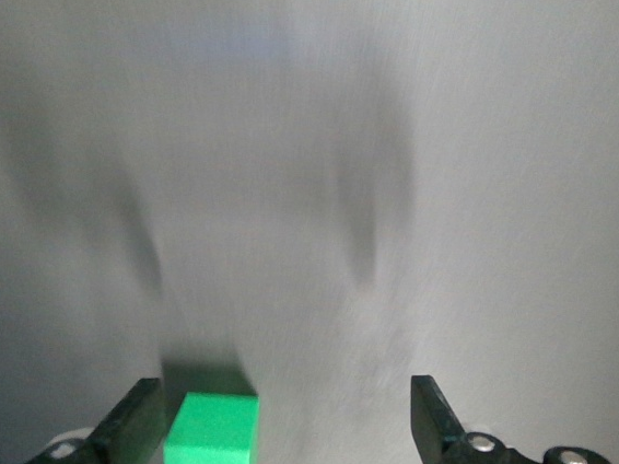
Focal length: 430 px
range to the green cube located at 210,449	6 in
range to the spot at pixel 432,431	5 in
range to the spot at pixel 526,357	8 in
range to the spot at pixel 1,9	6 in
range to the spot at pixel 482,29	6 in
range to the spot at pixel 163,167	7 in
